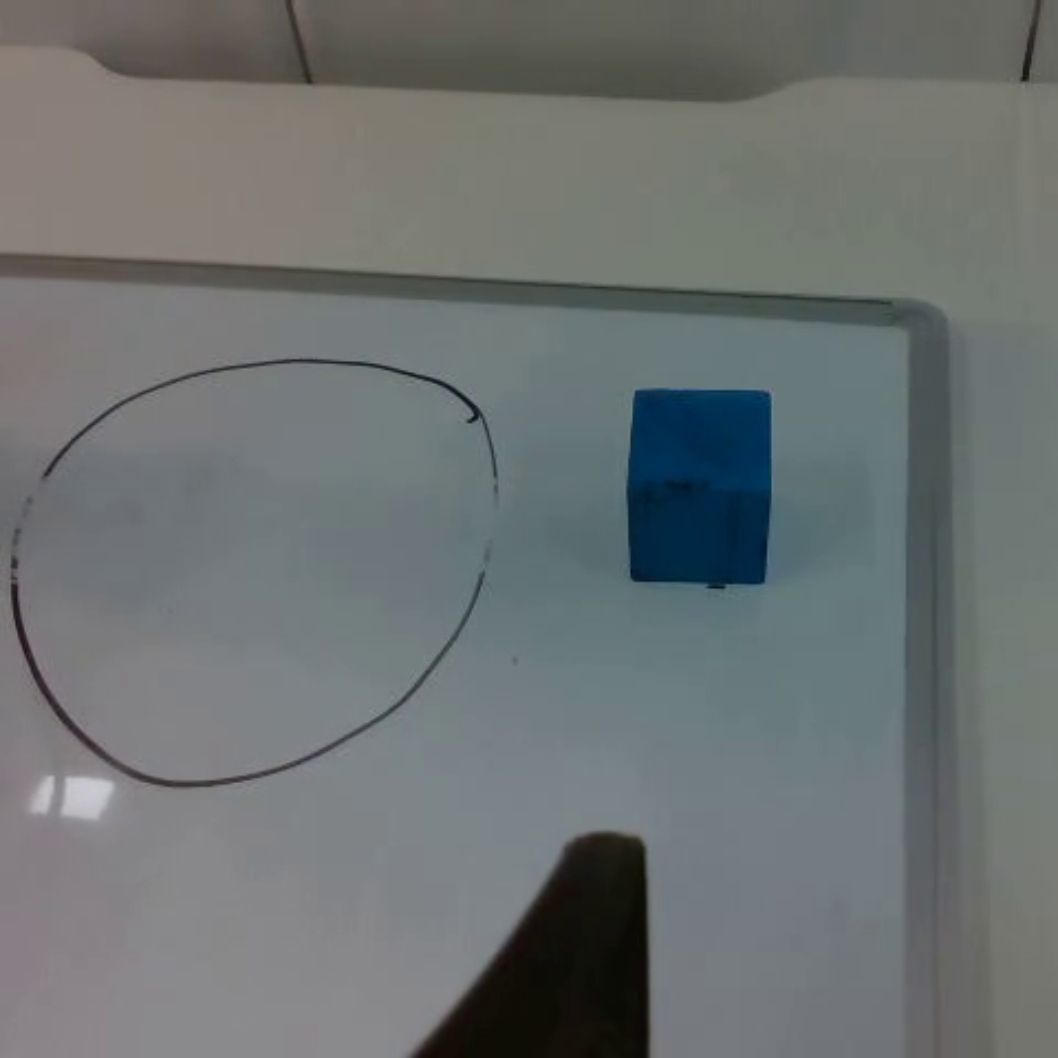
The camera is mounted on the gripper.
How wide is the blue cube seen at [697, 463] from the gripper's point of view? About 0.048 m across.
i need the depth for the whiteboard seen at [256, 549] The depth is 0.506 m.
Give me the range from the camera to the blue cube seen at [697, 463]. Estimated at 0.458 m.
